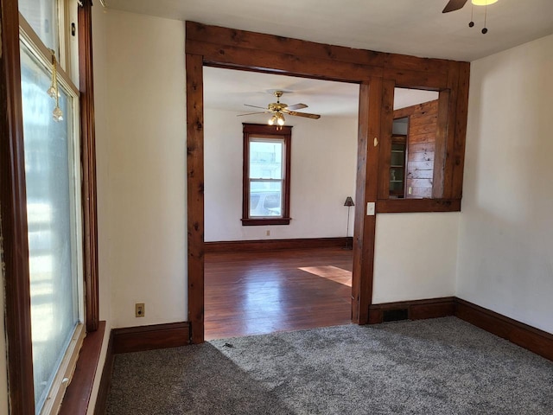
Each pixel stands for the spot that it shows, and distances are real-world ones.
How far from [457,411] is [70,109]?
262 cm

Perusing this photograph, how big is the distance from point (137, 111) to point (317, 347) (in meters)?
2.23

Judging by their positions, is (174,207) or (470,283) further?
(470,283)

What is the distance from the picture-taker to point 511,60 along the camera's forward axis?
9.75 feet

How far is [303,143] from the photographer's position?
6.86 meters

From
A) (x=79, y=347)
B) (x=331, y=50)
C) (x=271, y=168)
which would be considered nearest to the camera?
(x=79, y=347)

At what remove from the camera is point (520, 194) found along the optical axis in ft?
9.55

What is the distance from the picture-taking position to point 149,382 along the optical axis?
7.37 ft

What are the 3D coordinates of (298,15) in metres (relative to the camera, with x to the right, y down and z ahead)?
(0.15, -1.32, 2.45)

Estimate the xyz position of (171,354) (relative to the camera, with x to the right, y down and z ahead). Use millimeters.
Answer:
(-776, 1082, 2613)

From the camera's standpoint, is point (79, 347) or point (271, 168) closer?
point (79, 347)

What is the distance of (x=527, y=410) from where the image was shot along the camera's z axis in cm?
205

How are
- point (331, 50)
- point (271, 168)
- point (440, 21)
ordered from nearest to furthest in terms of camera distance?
point (440, 21), point (331, 50), point (271, 168)

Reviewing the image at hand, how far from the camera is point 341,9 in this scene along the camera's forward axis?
2336 millimetres

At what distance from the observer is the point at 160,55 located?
255 cm

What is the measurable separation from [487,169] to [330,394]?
2.41 metres

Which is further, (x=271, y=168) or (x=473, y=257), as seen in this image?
(x=271, y=168)

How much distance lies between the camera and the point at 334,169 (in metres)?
7.10

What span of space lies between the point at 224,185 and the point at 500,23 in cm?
480

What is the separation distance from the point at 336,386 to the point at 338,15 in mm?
2464

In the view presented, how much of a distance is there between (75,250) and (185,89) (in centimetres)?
144

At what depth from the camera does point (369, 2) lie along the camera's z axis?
7.34 ft

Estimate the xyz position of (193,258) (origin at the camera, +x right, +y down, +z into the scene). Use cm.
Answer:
(-64, 39, 274)
